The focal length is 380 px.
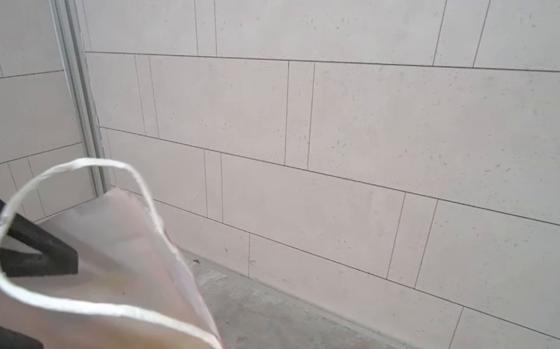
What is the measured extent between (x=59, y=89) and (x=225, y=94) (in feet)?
1.25

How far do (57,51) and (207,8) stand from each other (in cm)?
35.8

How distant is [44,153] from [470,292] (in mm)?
773

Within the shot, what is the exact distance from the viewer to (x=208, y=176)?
0.67 metres

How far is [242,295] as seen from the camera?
1.948ft

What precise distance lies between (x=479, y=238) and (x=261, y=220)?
310 millimetres

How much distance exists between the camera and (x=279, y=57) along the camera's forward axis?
542 mm

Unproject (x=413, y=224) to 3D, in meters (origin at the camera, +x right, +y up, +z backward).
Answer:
(0.165, -0.064, -0.499)

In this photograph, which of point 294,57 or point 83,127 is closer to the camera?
point 294,57

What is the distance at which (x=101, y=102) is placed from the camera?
0.77 metres

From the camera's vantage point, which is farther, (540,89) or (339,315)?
(339,315)

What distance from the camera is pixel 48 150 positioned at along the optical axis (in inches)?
28.88

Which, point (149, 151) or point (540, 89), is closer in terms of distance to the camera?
point (540, 89)

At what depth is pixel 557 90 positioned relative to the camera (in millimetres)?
404

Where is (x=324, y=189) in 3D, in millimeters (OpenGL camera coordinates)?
(59, -25, -554)

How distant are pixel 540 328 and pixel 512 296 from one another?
0.04 m

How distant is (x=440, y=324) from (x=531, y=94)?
10.78 inches

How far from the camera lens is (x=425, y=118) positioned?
467 mm

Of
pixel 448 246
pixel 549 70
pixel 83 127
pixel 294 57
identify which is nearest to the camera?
pixel 549 70

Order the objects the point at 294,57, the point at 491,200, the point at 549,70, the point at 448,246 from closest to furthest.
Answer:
1. the point at 549,70
2. the point at 491,200
3. the point at 448,246
4. the point at 294,57

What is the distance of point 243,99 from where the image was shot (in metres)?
0.59

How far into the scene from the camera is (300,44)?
0.52 meters

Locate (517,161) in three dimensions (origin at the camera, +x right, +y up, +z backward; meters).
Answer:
(0.239, 0.007, -0.431)
